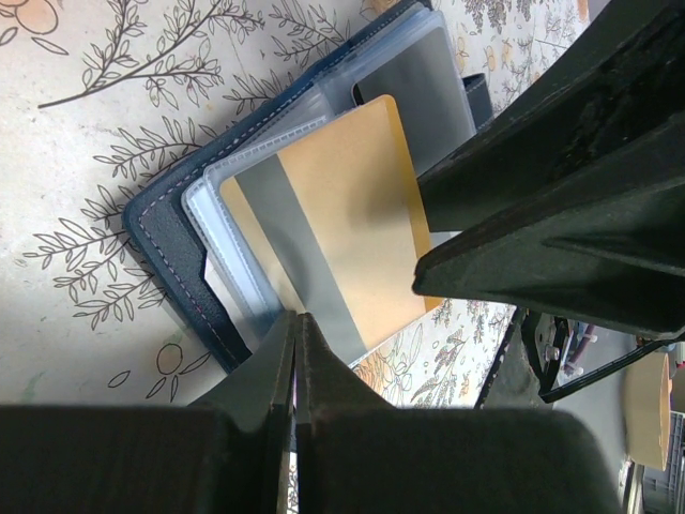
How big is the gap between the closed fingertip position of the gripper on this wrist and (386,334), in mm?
40

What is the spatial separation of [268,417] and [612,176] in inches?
3.95

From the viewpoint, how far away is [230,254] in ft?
0.419

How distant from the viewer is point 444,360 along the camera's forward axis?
253 millimetres

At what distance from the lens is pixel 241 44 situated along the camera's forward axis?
5.48 inches

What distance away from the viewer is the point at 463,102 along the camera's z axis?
20.2 cm

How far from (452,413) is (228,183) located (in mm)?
101

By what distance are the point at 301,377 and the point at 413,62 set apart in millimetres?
138

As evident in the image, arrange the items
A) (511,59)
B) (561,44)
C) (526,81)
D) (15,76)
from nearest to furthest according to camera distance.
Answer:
1. (15,76)
2. (511,59)
3. (526,81)
4. (561,44)

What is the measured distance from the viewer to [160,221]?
4.43 inches

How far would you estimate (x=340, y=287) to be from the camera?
5.99 inches

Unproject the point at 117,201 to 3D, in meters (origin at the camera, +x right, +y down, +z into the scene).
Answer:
(-0.056, -0.014, 0.109)

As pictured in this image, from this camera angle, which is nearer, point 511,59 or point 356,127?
point 356,127

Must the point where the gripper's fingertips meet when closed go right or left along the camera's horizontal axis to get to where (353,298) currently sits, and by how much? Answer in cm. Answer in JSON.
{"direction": "right", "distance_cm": 1.9}

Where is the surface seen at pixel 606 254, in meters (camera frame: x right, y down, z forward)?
(0.070, -0.001, 0.128)

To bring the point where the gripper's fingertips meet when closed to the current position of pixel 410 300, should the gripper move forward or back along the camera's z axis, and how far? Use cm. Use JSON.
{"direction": "forward", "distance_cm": 2.1}

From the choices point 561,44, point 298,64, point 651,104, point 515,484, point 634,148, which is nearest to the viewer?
point 515,484

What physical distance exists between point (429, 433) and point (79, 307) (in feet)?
0.320

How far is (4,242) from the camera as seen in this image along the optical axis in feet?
0.296

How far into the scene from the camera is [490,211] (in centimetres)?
15.8

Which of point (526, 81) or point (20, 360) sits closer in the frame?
point (20, 360)

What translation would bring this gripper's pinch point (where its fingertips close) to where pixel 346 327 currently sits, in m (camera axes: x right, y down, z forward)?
(0.016, 0.004, 0.013)

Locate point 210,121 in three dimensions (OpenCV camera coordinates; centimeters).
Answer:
(-3.8, -3.9, 13.1)

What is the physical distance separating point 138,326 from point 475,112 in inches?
7.20

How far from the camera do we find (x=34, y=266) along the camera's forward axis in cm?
9.5

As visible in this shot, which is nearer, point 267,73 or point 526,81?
point 267,73

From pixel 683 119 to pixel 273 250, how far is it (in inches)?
4.19
